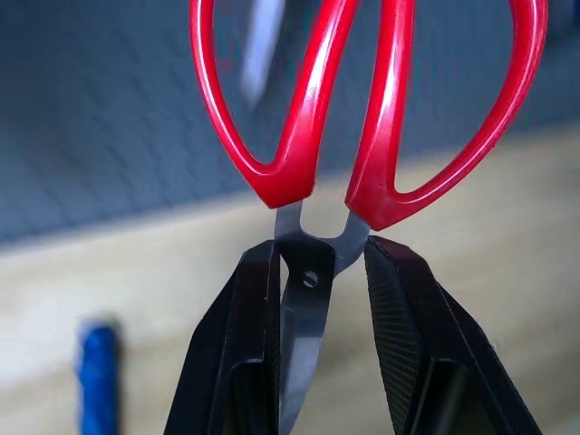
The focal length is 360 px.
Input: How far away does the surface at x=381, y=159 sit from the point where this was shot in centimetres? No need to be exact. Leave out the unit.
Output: 8
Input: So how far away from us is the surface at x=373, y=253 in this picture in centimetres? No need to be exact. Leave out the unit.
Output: 9
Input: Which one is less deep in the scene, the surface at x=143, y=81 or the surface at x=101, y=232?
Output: surface at x=143, y=81
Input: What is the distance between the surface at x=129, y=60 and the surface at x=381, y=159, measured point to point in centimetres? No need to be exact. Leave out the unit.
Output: 19
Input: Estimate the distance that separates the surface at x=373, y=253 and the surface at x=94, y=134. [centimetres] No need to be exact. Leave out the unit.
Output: 22
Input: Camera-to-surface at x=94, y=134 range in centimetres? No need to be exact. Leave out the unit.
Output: 24
